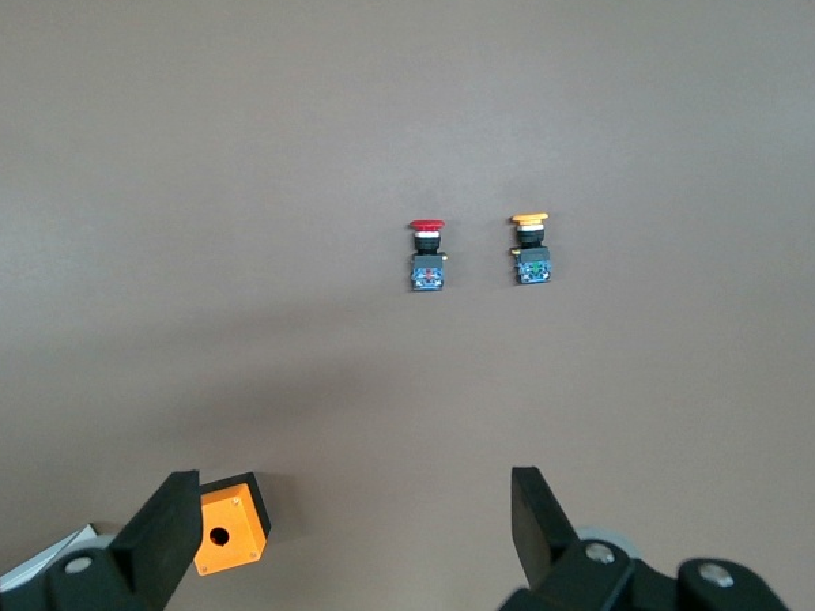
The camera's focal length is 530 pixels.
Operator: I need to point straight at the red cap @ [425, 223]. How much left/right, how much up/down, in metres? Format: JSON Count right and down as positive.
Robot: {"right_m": 0.053, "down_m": -0.080}
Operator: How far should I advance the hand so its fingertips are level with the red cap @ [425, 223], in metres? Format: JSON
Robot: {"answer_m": 0.430}
